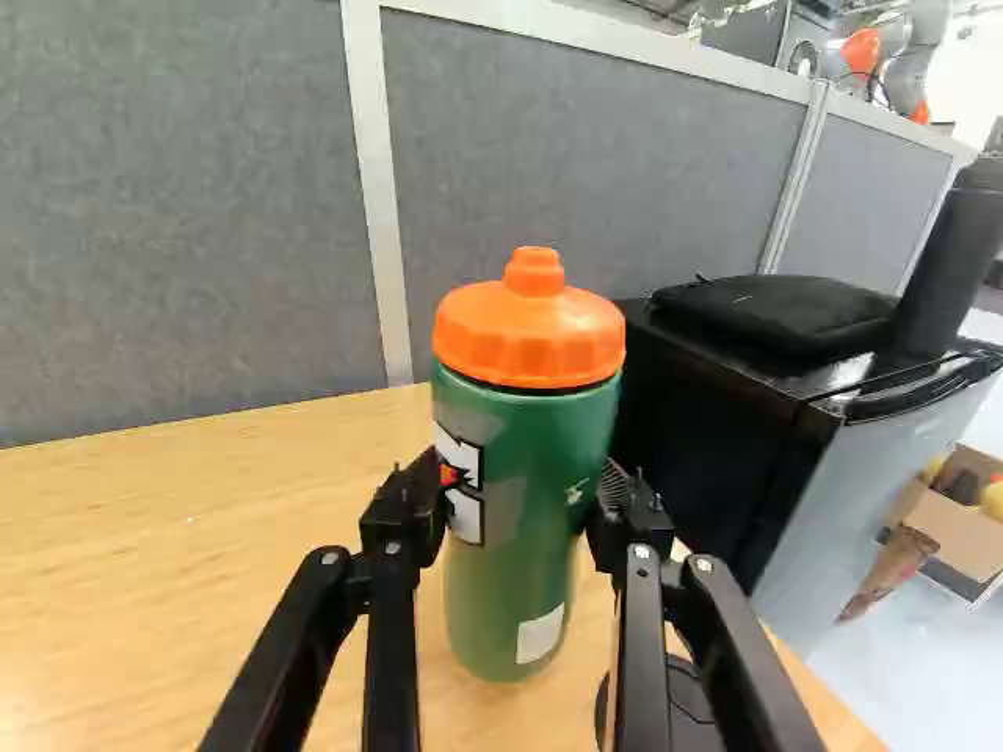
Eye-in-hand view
- gripper opening for the green bottle (m): 0.057
